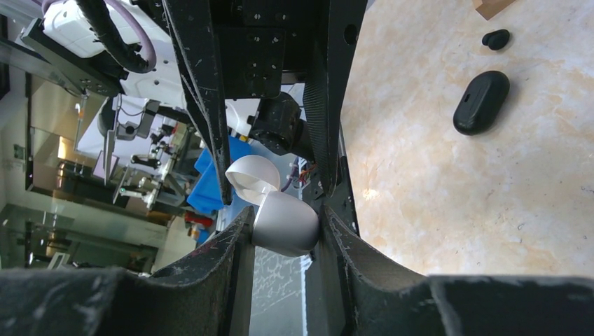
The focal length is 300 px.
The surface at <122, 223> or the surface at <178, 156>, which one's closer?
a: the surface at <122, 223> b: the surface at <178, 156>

b

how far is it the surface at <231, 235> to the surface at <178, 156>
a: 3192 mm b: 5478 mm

a

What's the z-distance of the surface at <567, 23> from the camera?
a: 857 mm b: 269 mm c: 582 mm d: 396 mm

b

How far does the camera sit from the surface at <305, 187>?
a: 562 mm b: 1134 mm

a

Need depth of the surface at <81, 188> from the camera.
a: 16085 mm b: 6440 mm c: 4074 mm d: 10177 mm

c

